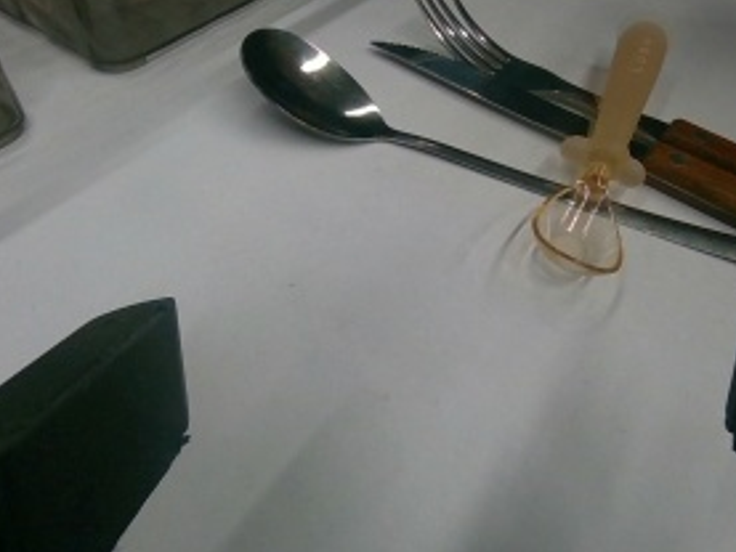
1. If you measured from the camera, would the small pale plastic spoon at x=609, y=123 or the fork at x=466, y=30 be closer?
the small pale plastic spoon
